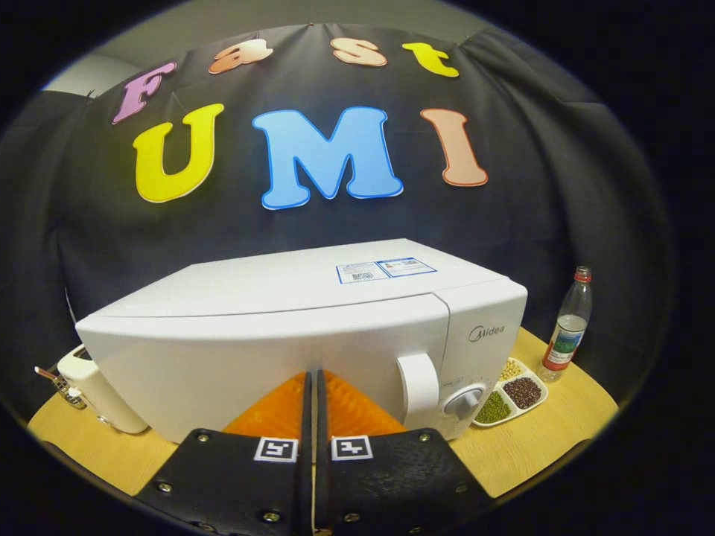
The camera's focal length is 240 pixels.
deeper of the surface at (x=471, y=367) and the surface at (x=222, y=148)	The surface at (x=222, y=148).
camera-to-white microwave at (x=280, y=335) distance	12.1 cm.
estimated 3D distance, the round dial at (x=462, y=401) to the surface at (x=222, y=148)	71.8 cm.
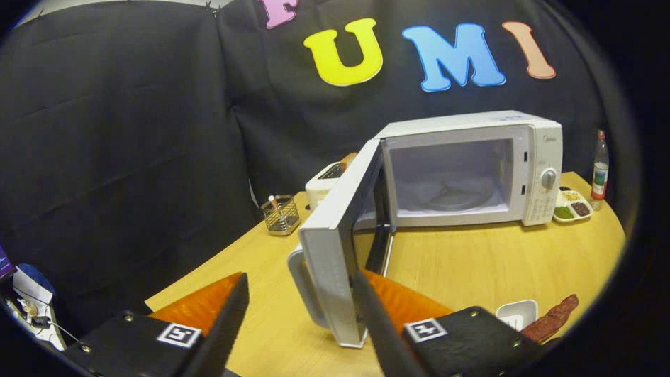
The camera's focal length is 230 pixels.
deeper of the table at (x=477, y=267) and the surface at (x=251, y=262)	The surface at (x=251, y=262).
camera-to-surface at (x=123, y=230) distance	55.4 cm.
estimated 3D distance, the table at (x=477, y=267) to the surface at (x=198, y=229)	95.7 cm.
